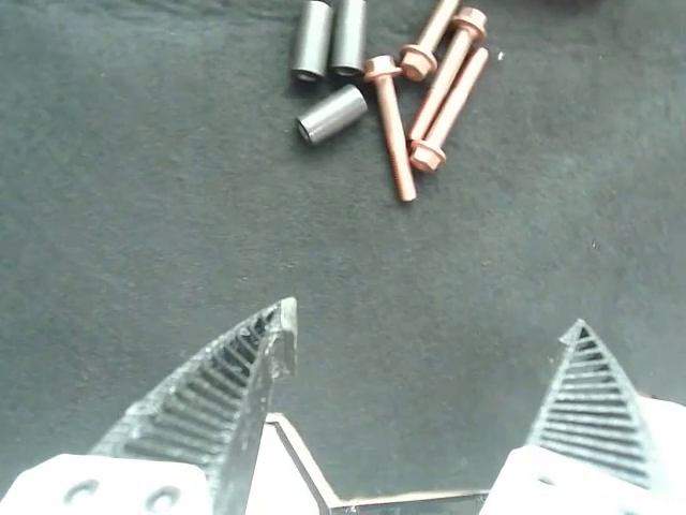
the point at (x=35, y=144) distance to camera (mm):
239
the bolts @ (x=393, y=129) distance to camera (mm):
256
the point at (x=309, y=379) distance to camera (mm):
267
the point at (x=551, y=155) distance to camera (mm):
282
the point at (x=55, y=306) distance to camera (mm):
244
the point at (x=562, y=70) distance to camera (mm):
281
